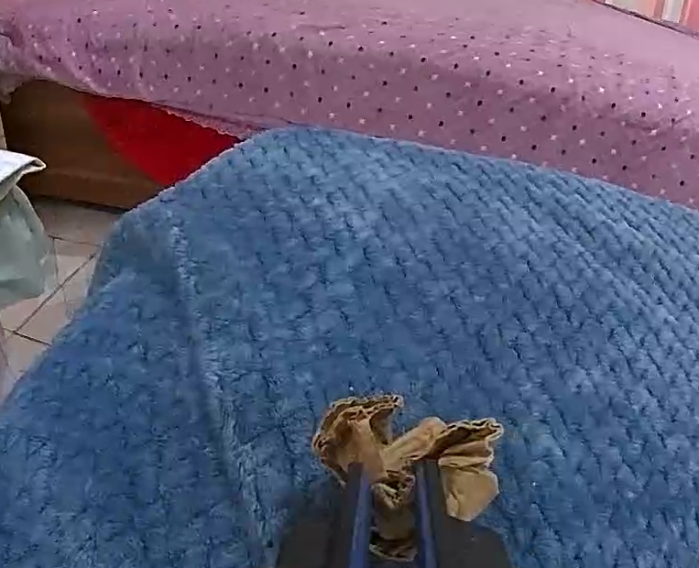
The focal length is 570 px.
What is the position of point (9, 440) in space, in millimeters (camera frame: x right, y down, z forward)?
(-121, 51, 168)

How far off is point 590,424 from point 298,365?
0.364 ft

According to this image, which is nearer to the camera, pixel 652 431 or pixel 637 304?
pixel 652 431

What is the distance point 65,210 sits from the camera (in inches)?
48.22

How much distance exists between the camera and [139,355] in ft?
0.666

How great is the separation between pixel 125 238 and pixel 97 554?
0.555 ft

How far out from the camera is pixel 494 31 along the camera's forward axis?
94.5 cm

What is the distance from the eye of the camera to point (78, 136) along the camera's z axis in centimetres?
108.7

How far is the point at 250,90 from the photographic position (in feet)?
3.003

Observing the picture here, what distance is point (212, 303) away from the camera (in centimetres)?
22.4

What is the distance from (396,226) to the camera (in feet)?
0.910

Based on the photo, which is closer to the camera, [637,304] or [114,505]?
[114,505]

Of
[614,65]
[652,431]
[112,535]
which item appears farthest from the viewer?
[614,65]

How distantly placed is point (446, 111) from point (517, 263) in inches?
25.14

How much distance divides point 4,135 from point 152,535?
4.249 feet

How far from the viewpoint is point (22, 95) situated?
41.54 inches

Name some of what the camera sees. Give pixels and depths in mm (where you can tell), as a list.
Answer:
- blue blanket (483,308): 238 mm
- crumpled brown paper wad (410,460)

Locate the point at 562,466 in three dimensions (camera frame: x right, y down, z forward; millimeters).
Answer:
(73, 62, 177)
